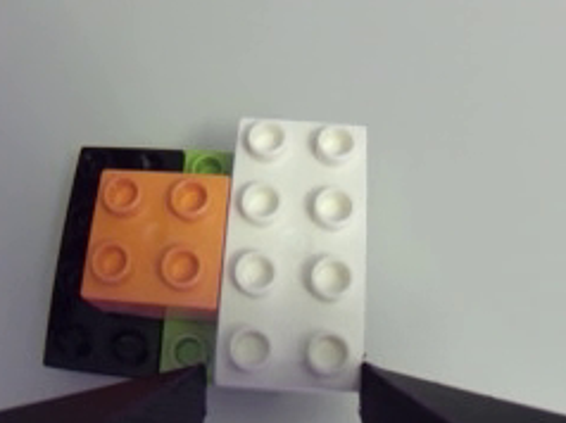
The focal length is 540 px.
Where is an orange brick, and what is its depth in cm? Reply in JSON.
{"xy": [160, 207], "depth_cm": 11.8}
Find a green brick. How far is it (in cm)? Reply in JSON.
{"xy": [212, 160], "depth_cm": 14.4}
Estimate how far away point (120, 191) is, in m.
0.119
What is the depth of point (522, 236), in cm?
16.2
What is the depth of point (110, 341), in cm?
12.7
